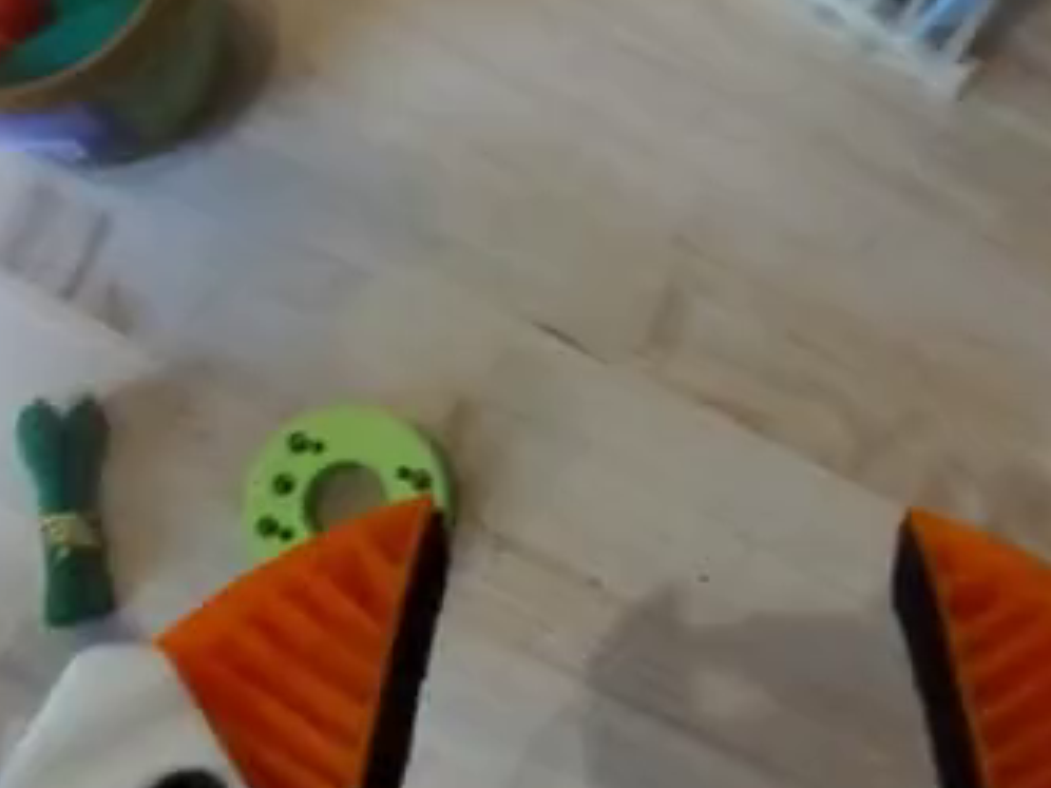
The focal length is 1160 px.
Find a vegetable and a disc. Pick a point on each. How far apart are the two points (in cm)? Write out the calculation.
Vegetable: at (68, 498), depth ≈ 50.7 cm
Disc: at (343, 476), depth ≈ 52.2 cm
Gap in the image plane ≈ 11.7 cm
Depth gap = 52.2 - 50.7 = 1.5 cm
Distance = sqrt(gap in the image plane^2 + depth gap^2) = sqrt(11.7^2 + 1.5^2) = 11.8 cm
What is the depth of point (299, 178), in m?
0.542
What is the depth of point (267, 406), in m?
0.530
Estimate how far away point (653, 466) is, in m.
0.529
